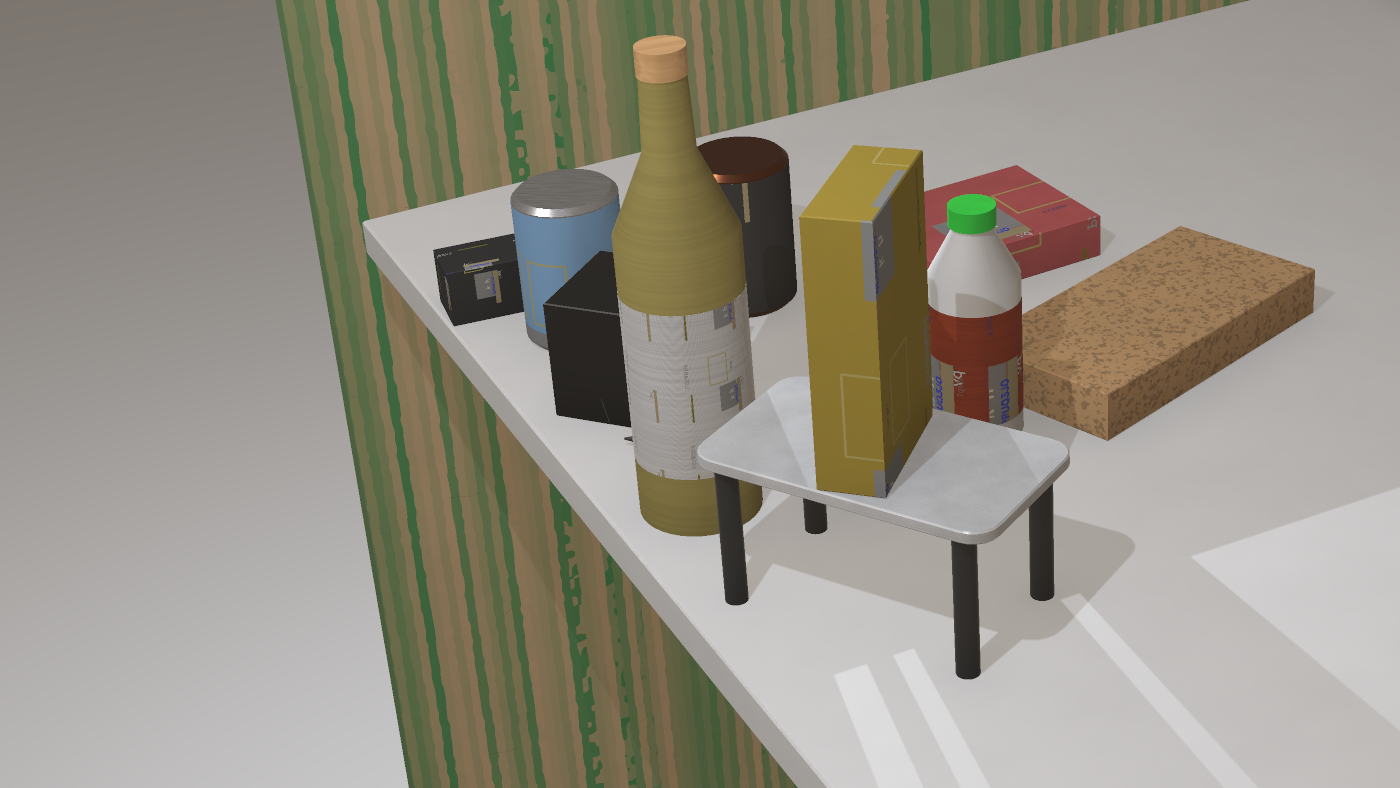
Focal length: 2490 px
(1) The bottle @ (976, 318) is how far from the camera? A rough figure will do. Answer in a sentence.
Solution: Relative to the camera, the bottle @ (976, 318) sits at a depth of 5 feet.
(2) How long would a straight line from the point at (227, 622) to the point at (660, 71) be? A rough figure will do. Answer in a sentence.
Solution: Measured point to point, the point at (227, 622) and the point at (660, 71) are 6 feet apart.
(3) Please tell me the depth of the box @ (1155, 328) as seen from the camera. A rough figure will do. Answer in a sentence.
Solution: The estimated depth of the box @ (1155, 328) from the camera is 5 feet.
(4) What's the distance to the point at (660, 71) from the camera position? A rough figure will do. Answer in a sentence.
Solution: The range from the camera to the point at (660, 71) is 5 feet.
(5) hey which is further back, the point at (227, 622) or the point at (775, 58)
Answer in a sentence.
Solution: Comparing how far the point at (227, 622) and the point at (775, 58) are from the camera, the farther is the point at (227, 622).
